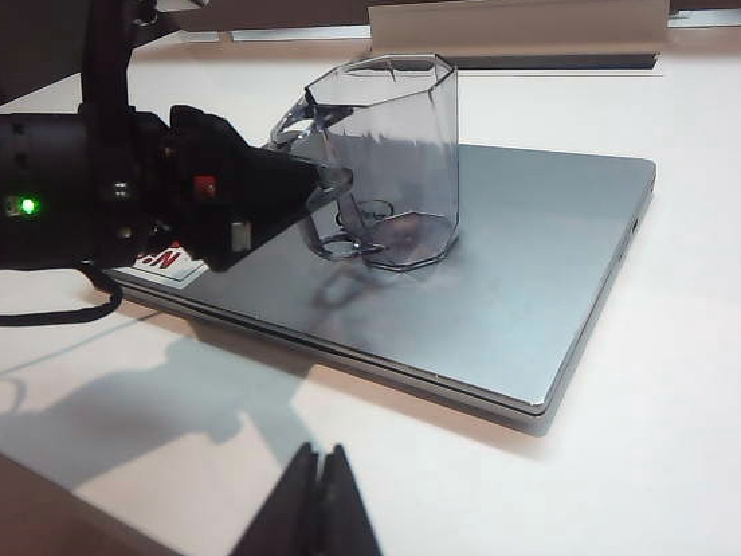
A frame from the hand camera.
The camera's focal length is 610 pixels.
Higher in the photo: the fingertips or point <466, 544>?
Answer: The fingertips are higher in the photo.
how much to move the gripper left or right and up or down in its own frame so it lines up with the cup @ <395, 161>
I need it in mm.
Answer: Move 12mm right and 47mm down.
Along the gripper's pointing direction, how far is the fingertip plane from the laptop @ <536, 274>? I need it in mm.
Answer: The laptop @ <536, 274> is 206mm ahead.
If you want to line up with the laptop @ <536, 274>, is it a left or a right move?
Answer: That's right.
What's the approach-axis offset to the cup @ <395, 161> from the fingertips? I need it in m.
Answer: Roughly 0.214m.
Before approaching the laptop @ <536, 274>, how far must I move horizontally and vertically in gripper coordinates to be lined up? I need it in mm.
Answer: Move 88mm right and 109mm down.
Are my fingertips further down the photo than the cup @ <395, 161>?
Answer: Yes.
